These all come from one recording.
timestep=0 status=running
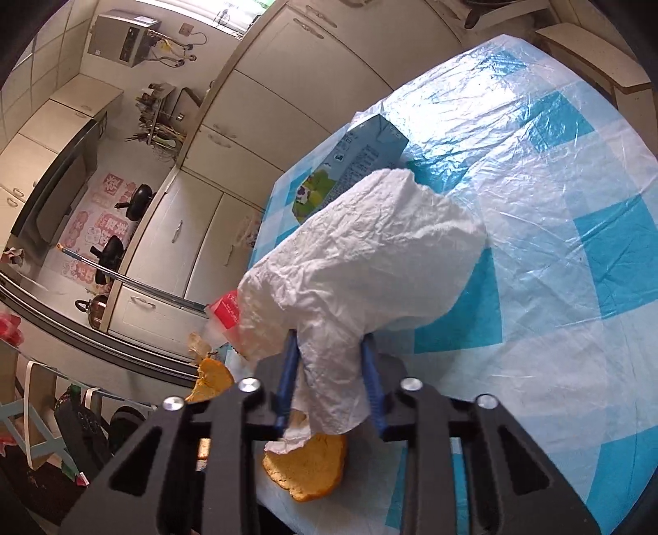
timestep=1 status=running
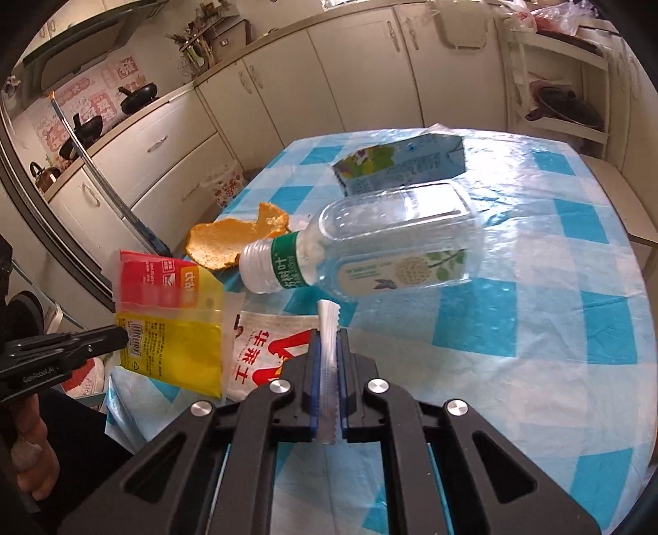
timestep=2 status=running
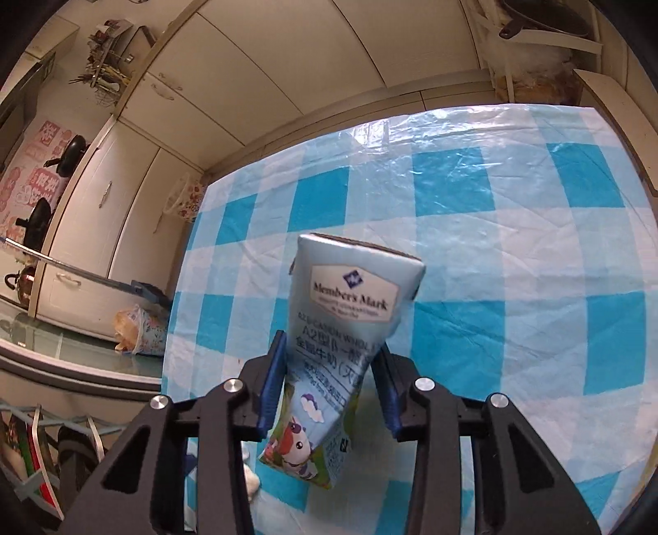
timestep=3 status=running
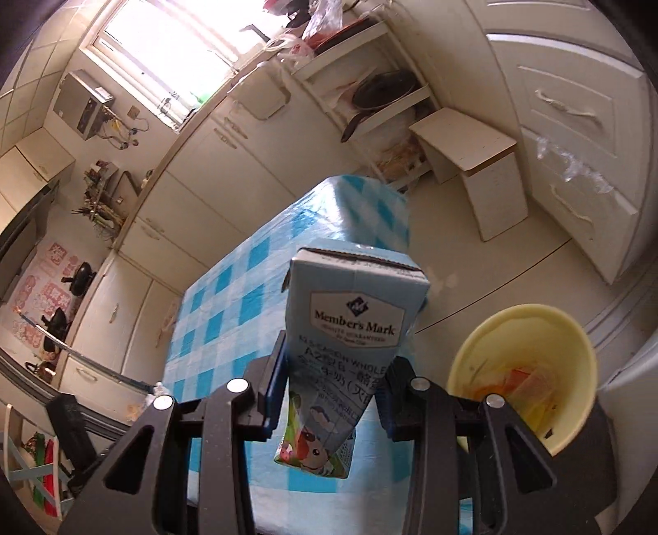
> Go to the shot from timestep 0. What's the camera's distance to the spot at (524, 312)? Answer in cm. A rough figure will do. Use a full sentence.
The distance from the camera to the spot at (524, 312) is 10 centimetres.
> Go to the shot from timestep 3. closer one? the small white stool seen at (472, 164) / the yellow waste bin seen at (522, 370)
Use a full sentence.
Between the small white stool seen at (472, 164) and the yellow waste bin seen at (522, 370), the one more in the foreground is the yellow waste bin.
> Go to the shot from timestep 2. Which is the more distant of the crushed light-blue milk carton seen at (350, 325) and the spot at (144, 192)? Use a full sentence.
Given the crushed light-blue milk carton seen at (350, 325) and the spot at (144, 192), the farther one from the lens is the spot at (144, 192).
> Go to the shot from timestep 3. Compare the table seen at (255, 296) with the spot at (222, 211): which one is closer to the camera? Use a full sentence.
Comparing the table seen at (255, 296) and the spot at (222, 211), the smaller distance from the camera belongs to the table seen at (255, 296).
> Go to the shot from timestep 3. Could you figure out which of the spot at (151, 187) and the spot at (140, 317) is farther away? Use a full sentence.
As for the spot at (151, 187) and the spot at (140, 317), the farther away is the spot at (140, 317).
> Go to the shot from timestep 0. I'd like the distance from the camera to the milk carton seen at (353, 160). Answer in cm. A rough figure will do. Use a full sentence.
The picture puts the milk carton seen at (353, 160) at a depth of 20 centimetres.
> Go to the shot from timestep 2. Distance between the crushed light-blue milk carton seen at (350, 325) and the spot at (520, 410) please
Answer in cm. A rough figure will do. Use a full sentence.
The real-world distance between the crushed light-blue milk carton seen at (350, 325) and the spot at (520, 410) is approximately 11 centimetres.
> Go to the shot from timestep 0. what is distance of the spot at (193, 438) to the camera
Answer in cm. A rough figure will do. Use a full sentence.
The spot at (193, 438) appears at a camera distance of 6 centimetres.
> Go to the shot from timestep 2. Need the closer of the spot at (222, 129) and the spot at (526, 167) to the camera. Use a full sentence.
Out of the spot at (222, 129) and the spot at (526, 167), closest to the camera is the spot at (526, 167).
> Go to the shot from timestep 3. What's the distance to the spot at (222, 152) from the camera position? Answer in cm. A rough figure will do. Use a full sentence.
The camera is separated from the spot at (222, 152) by 97 centimetres.
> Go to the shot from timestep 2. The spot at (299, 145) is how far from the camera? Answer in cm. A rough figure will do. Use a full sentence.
The spot at (299, 145) has a depth from the camera of 25 centimetres.
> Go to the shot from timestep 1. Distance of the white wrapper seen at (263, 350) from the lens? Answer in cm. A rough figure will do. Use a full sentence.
The depth of the white wrapper seen at (263, 350) is 16 centimetres.
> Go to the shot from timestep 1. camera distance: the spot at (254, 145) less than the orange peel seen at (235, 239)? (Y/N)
N.
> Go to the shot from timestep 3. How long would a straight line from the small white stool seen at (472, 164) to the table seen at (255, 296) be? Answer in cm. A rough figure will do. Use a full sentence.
distance from the small white stool seen at (472, 164) to the table seen at (255, 296) is roughly 52 centimetres
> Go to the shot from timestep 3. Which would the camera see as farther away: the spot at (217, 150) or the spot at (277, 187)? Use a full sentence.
Between the spot at (217, 150) and the spot at (277, 187), the object deeper in the scene is the spot at (277, 187).
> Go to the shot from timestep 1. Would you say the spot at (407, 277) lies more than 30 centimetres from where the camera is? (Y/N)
N.
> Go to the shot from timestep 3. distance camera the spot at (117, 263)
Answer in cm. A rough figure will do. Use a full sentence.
The spot at (117, 263) is at a depth of 120 centimetres.
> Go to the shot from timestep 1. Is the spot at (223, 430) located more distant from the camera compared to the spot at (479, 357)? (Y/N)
N.
